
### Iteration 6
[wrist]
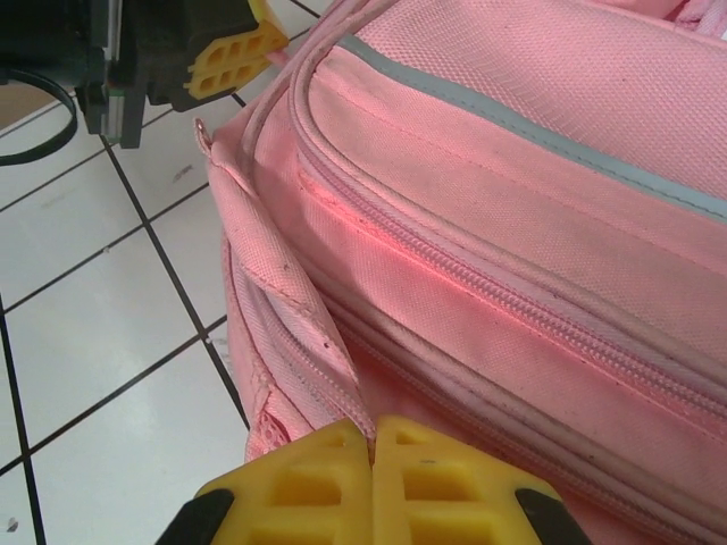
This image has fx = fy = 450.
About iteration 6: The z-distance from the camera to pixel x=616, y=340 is eleven centimetres.
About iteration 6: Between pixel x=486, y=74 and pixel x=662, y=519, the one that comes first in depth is pixel x=662, y=519.

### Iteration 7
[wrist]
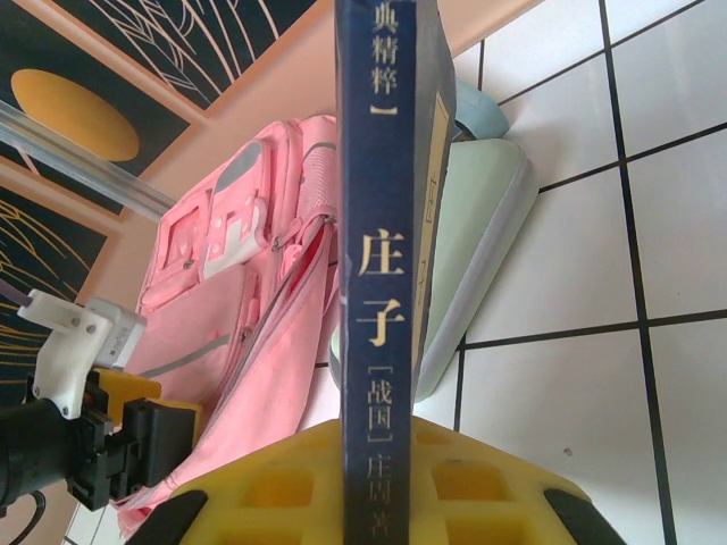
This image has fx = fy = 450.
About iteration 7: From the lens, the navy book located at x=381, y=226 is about five centimetres away.

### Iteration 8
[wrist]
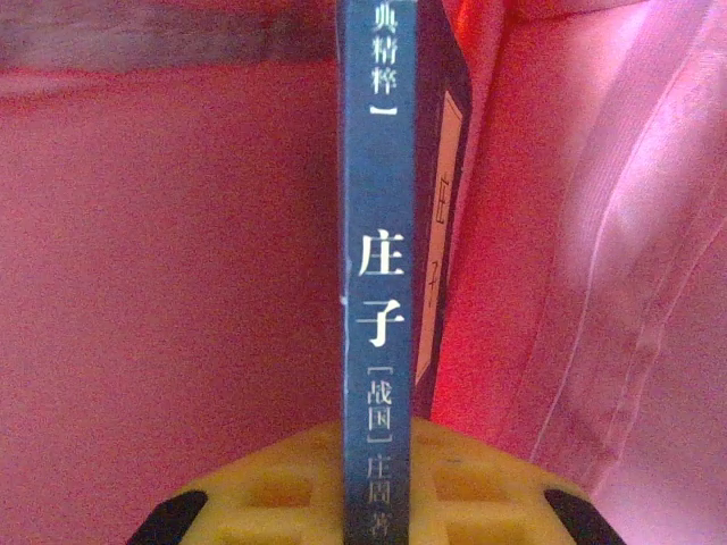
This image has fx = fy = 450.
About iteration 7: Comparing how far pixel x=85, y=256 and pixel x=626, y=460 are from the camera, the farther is pixel x=85, y=256.
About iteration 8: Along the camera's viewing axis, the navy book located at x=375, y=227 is five centimetres out.
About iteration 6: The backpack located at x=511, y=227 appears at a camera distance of thirteen centimetres.
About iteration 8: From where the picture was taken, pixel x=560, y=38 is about fifteen centimetres away.
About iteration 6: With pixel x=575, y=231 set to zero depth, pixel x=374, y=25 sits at five centimetres.
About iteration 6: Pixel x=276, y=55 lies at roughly twenty-four centimetres from the camera.
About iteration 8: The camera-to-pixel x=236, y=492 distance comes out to seven centimetres.
